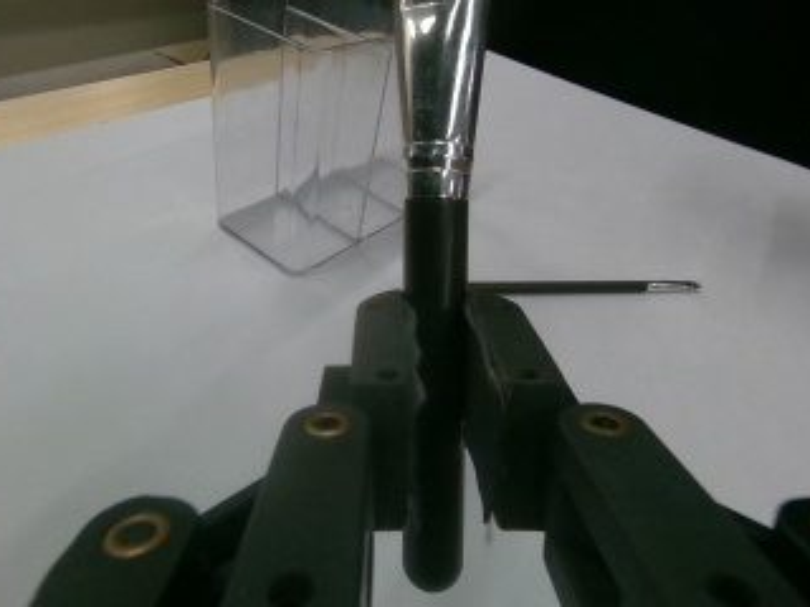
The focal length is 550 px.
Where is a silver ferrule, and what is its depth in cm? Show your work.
Position in the image: (439, 26)
Opposite edges: (403, 99), (477, 99)
Size in pixels = 477 - 403 = 74 px
Real size ≈ 1.1 cm
Distance = focal length · real size / size in pixels = 550 · 1.1 / 74 = 8.2 cm
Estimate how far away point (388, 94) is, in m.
0.226
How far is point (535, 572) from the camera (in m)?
0.165
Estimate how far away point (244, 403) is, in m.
0.193
